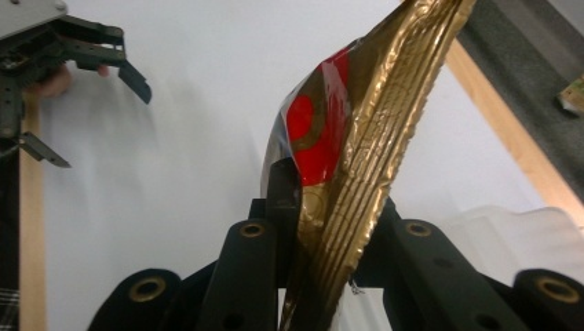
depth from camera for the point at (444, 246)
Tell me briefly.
68 mm or so.
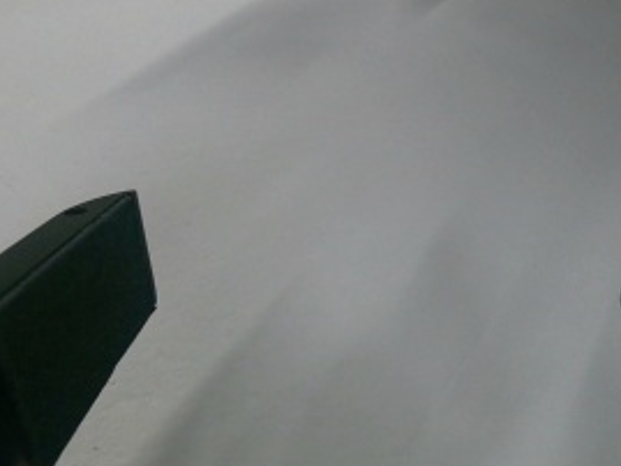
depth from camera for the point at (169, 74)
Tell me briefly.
195 mm or so.
